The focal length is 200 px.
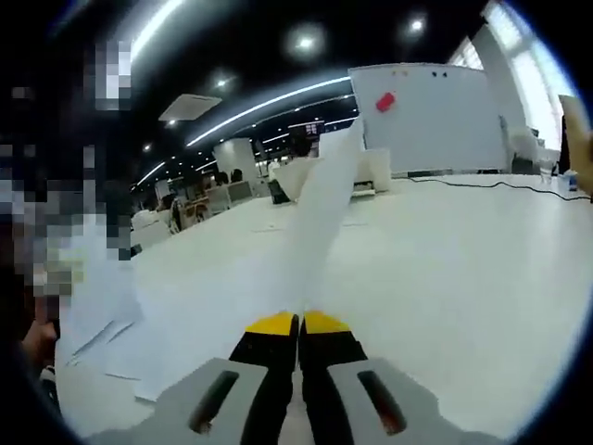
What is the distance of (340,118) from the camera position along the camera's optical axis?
4404 millimetres

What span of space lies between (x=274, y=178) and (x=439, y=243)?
2.175 ft

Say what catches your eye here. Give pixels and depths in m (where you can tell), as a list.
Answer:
- sheet (319,218)
- white table (445,278): 0.155 m
- whiteboard (426,116): 0.680 m

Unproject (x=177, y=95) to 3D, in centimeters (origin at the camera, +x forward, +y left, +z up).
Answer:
(214.8, 190.2, 204.8)

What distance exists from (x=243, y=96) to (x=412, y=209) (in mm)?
3799

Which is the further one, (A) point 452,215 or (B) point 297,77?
(B) point 297,77

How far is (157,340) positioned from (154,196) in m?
5.62

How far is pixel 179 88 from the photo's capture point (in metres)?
1.99

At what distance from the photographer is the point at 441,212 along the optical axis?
0.32 meters

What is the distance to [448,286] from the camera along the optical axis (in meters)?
0.14

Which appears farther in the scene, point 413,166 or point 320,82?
point 320,82

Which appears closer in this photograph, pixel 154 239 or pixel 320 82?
pixel 154 239

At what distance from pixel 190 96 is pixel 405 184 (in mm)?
3083

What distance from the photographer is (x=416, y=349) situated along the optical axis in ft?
0.32

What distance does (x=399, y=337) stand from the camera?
0.376ft

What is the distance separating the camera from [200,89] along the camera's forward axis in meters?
2.27

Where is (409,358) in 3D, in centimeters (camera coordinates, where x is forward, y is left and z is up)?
(9.4, -7.6, -9.1)

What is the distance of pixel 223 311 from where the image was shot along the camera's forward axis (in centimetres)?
19.6
